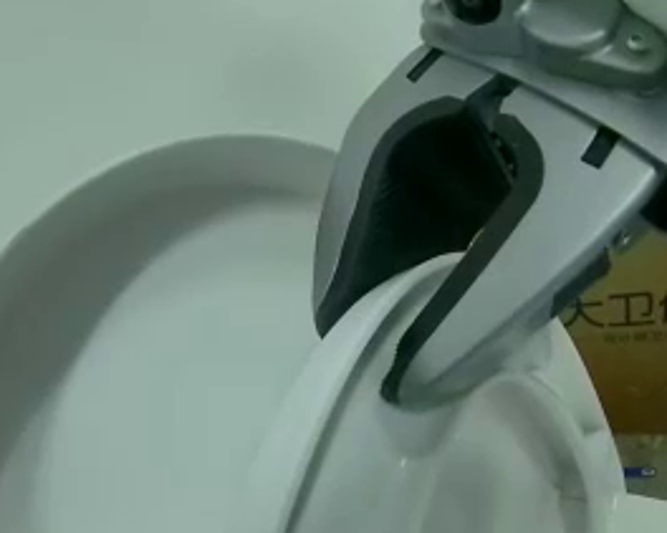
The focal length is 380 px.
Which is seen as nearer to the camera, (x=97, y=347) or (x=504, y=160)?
(x=97, y=347)

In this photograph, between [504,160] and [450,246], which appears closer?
[504,160]

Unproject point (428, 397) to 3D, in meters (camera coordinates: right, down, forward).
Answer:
(0.030, 0.039, 0.113)

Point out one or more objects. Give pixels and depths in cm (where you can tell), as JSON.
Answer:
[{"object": "white plate", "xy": [322, 473]}, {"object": "lid", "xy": [281, 511], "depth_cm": 7.8}]

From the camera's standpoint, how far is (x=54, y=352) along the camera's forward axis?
105 millimetres

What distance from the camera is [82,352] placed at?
11.3 cm

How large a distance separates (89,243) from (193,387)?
0.223 ft

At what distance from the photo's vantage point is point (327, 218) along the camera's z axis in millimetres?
154

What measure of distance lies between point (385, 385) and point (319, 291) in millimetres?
47

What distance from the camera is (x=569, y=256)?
0.310 feet

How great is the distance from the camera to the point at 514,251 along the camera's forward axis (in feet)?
0.341

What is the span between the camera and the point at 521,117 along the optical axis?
11.3cm

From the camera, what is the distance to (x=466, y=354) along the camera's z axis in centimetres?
10.3

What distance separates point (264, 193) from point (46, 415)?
0.140 meters

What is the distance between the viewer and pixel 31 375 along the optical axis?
3.81 inches

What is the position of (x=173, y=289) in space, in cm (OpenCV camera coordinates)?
(-6.5, 0.7, 14.8)

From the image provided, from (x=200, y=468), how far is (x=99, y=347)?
63 millimetres

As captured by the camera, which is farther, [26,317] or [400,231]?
[400,231]
